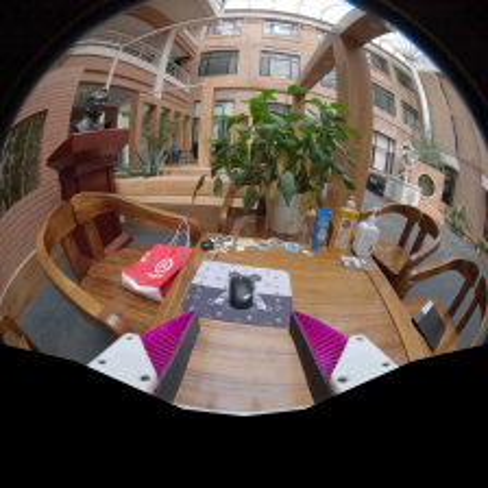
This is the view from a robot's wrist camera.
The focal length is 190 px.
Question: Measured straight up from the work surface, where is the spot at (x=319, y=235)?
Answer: 0.064 m.

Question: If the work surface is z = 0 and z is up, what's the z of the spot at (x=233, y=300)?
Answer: 0.016 m.

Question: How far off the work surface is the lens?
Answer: 0.332 m.

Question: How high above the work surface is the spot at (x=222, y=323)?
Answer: 0.000 m.

